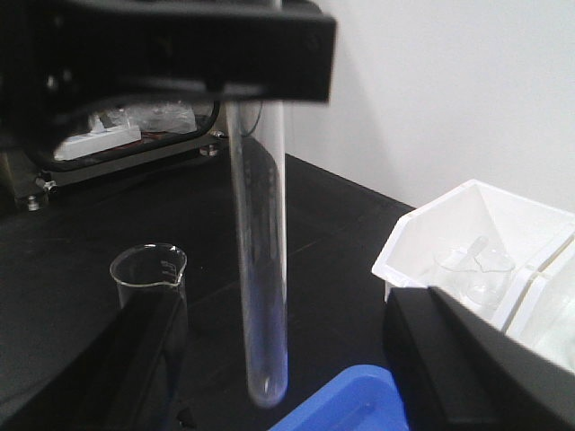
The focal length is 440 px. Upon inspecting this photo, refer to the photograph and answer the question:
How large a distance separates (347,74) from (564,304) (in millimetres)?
526

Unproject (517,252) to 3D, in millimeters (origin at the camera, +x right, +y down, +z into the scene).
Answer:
(329, 72, 632)

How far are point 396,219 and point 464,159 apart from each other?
0.170 m

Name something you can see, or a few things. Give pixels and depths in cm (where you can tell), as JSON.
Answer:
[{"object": "tube", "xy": [260, 268], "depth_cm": 13.7}, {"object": "blue tray", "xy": [350, 404], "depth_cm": 43.8}, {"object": "clear glass beaker", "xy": [148, 278]}]

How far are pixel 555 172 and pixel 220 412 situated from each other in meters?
0.545

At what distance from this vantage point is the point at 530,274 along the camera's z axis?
48.2 centimetres

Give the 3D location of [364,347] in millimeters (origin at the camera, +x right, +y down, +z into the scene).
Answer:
(95, 175, 537)

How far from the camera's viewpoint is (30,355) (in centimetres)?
50.6

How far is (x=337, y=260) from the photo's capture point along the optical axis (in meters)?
0.698

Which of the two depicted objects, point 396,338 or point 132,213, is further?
point 132,213

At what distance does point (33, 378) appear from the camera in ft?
1.567

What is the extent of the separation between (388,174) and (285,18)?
76.8 centimetres

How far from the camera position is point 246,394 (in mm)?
470

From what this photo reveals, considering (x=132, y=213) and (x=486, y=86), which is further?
(x=132, y=213)

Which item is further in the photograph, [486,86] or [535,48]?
[486,86]

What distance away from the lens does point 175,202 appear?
33.84 inches

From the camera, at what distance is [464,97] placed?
2.285 ft

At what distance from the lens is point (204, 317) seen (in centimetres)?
56.9
